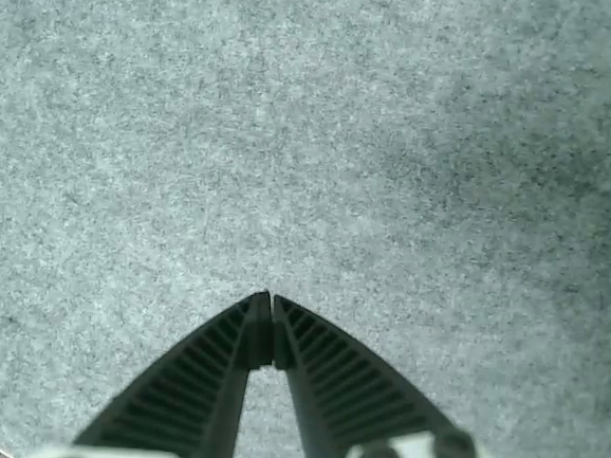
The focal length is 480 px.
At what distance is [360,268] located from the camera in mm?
253

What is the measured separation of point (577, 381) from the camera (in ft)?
0.819

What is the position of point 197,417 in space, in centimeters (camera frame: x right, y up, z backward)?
(-2.0, -3.4, -8.7)

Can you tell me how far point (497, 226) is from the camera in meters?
0.245

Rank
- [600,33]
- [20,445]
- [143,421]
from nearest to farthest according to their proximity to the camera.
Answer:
[143,421]
[600,33]
[20,445]

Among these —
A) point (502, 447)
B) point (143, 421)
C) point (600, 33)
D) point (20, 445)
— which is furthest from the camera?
point (20, 445)

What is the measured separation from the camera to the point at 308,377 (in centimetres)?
9.9

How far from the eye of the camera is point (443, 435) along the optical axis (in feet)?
0.256

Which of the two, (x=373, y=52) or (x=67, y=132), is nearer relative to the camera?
(x=373, y=52)

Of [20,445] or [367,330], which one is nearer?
[367,330]

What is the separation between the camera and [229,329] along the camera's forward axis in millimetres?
118

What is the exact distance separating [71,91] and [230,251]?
0.403ft

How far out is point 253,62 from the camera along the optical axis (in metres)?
0.247

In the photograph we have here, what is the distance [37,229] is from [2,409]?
4.43 inches

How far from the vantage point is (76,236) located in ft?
0.879

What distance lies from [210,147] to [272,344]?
6.13 inches

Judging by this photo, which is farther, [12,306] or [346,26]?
[12,306]

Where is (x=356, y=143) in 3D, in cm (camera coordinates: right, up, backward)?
(2.7, 4.4, -24.7)

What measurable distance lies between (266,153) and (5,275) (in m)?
0.168

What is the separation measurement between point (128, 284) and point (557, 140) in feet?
0.778

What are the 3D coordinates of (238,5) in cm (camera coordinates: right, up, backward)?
(-3.4, 11.4, -24.4)

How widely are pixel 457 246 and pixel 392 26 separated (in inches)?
4.56

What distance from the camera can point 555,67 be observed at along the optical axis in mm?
233
